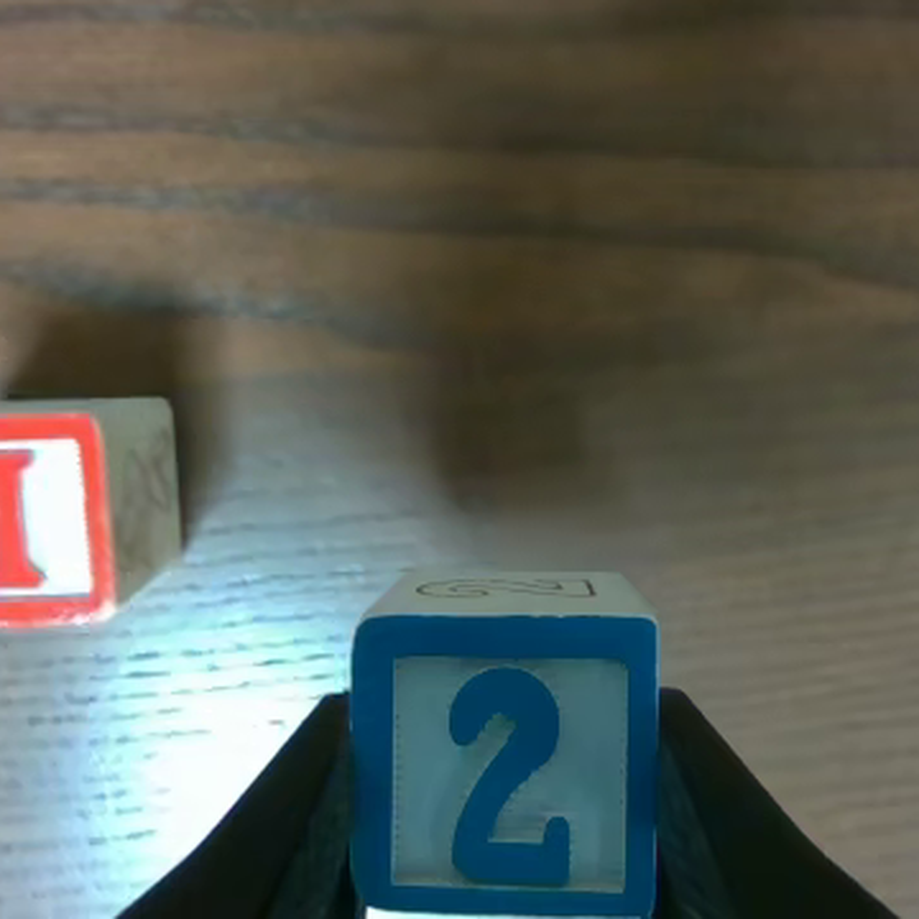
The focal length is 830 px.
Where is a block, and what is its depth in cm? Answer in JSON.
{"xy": [501, 654], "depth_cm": 8.0}
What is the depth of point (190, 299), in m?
0.140
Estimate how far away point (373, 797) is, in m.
0.080
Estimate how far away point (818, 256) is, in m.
0.143
